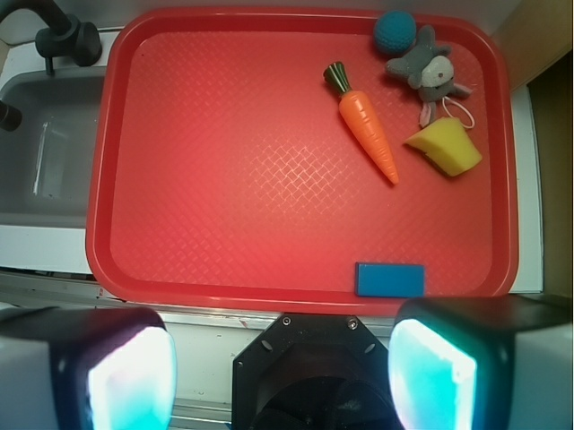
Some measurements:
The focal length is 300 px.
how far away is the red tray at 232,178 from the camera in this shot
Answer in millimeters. 292 millimeters
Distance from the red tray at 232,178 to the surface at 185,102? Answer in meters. 0.096 meters
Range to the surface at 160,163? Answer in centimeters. 29.7 centimeters
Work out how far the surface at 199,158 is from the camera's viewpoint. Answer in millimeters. 295 millimeters
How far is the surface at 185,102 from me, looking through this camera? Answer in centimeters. 30.2 centimeters
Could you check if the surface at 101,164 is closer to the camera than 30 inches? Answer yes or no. yes
